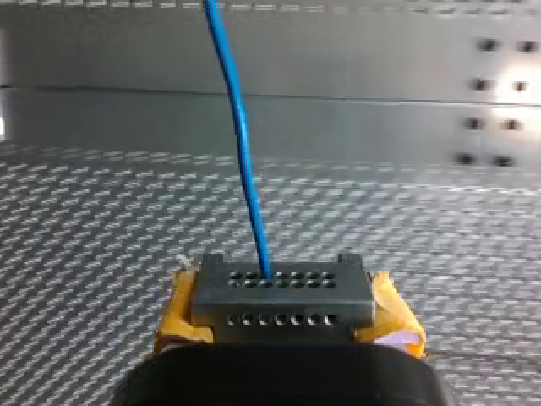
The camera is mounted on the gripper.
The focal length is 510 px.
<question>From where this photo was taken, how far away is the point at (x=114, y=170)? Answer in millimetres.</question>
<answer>Approx. 464 millimetres.</answer>
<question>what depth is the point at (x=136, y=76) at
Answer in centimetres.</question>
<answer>Approx. 44.0 centimetres.</answer>
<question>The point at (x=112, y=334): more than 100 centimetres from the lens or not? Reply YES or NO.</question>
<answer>NO.</answer>
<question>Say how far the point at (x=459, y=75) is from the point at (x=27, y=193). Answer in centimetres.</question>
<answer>Approx. 39.5 centimetres.</answer>
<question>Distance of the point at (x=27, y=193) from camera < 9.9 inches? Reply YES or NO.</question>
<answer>NO.</answer>
